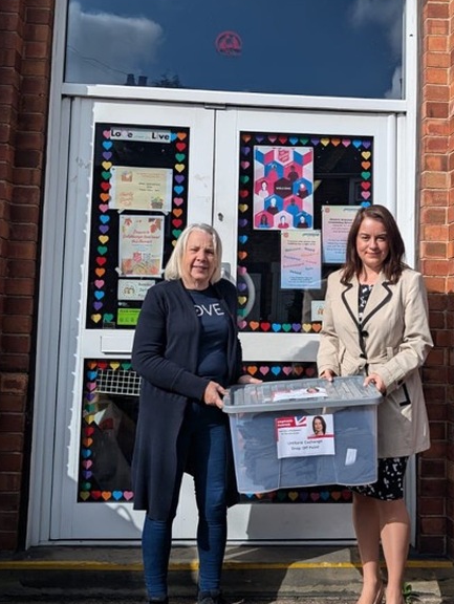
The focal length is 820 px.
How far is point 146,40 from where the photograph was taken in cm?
444

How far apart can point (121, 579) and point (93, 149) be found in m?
2.16

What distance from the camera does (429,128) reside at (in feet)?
13.9

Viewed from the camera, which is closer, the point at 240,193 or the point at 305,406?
the point at 305,406

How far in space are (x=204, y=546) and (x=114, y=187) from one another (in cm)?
188

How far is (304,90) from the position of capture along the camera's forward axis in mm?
4465

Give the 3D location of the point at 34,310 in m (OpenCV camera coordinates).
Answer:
(-0.98, 0.04, 4.28)

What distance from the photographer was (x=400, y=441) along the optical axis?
11.7 feet

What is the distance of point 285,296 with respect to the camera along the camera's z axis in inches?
174

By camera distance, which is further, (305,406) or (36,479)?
(36,479)

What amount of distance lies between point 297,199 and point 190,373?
1.32 meters

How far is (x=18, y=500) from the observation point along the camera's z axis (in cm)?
419

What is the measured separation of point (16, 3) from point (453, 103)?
229cm

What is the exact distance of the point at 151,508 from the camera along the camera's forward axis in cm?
362

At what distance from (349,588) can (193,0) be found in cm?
317

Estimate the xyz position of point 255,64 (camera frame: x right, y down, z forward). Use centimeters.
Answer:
(16, -132, 447)

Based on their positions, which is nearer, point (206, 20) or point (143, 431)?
point (143, 431)

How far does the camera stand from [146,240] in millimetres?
4375

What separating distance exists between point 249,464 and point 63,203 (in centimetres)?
177

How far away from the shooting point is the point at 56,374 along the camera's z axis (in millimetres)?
4359

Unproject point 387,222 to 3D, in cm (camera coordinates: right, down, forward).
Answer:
(73, -36, 367)
